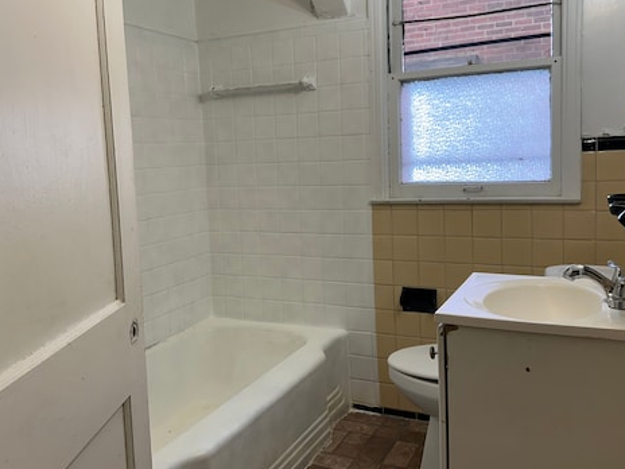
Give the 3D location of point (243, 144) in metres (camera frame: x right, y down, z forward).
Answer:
(-0.35, -0.46, 2.97)

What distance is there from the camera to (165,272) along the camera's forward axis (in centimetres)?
283

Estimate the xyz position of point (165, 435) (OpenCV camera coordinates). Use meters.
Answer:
(-0.64, 0.88, 2.58)

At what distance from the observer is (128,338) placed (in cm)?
120

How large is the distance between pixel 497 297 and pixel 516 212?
0.84 metres

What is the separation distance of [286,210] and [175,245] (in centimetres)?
57

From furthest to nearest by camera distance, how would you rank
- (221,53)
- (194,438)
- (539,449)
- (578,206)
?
1. (221,53)
2. (578,206)
3. (194,438)
4. (539,449)

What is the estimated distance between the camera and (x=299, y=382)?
2.42m

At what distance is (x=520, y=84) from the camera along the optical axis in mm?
2490

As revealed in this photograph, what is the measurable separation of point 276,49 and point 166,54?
0.53 m

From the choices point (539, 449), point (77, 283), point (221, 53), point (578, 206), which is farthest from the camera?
point (221, 53)

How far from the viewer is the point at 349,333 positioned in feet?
9.55

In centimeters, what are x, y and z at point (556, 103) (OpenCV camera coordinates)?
(100, -54, 241)

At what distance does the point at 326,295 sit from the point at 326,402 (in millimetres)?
511

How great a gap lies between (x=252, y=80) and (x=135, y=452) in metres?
2.06

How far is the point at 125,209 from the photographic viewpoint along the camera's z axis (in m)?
1.18

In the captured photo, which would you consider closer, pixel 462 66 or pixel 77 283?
pixel 77 283

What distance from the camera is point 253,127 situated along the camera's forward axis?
293 centimetres

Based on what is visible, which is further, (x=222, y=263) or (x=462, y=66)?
(x=222, y=263)

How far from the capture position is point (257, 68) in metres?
2.88

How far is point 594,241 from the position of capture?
2412 mm

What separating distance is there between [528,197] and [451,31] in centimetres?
80
